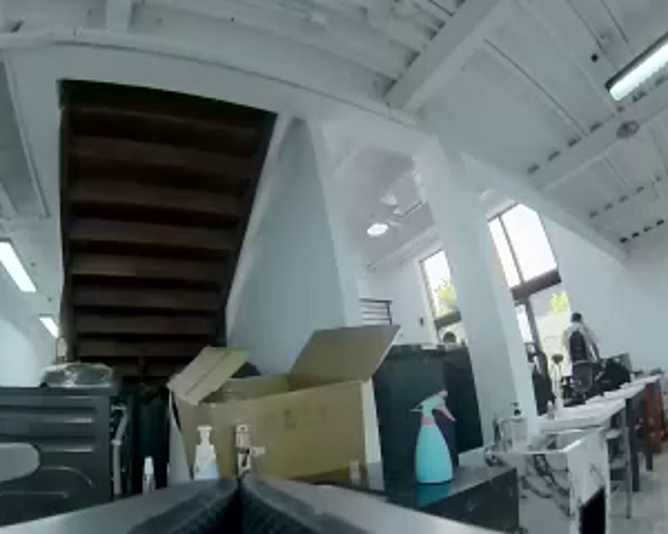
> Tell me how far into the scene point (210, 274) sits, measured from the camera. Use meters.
2.38 meters.
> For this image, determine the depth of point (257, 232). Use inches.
97 inches, roughly.
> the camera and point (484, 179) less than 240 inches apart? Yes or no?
yes
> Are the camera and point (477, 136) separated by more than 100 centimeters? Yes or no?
yes
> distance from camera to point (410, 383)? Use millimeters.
It's roughly 1646 millimeters from the lens.
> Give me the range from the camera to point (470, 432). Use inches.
Maybe 71 inches.
